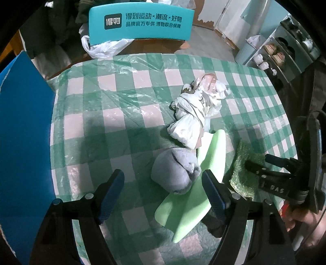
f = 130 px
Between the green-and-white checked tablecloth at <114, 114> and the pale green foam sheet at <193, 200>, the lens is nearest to the pale green foam sheet.
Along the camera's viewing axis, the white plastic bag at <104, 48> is 27.3 cm out.
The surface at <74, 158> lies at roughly 12.7 cm from the camera.
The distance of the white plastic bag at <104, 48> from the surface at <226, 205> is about 43.2 cm.
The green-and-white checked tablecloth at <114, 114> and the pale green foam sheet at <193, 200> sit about 15.1 cm from each other.
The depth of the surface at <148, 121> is 17.6 cm.
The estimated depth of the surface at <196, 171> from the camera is 13.2 cm.
